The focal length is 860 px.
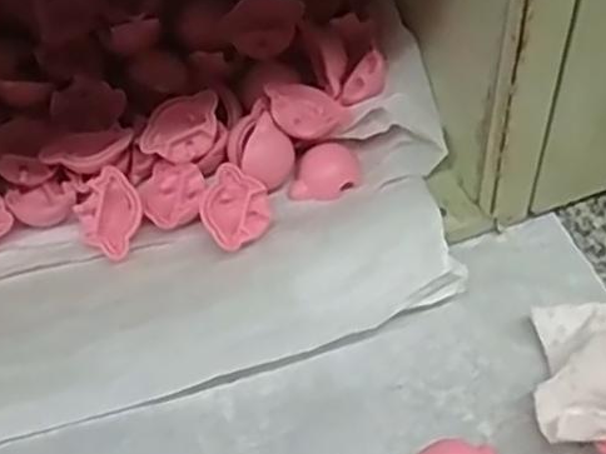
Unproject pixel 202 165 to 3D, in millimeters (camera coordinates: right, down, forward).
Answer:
(-43, -26, 367)

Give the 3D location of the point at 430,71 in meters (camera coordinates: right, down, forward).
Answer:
(0.056, -0.068, 0.377)

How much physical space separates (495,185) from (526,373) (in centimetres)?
7.7

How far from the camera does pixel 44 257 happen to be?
0.362 meters

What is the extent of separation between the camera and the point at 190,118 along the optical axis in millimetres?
369

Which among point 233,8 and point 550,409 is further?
point 233,8

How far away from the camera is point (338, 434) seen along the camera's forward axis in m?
0.322

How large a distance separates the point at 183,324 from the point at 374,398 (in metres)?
0.080

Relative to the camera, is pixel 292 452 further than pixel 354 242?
No

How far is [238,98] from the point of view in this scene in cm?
38.7

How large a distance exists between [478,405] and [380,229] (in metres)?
0.082

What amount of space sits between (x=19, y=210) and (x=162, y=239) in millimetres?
61

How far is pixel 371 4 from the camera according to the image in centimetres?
39.1

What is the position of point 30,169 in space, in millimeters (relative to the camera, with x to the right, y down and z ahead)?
(-117, -25, 368)

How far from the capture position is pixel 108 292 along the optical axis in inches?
13.63

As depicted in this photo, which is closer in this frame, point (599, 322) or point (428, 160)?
point (599, 322)

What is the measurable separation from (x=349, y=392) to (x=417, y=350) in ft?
0.109

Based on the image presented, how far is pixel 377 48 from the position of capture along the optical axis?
15.13 inches

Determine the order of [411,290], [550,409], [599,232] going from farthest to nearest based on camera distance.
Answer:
[599,232]
[411,290]
[550,409]

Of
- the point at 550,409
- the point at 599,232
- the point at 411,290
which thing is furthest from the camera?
the point at 599,232

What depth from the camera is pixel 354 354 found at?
0.345 meters

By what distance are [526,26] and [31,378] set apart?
0.223 metres

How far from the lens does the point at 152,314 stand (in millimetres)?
340
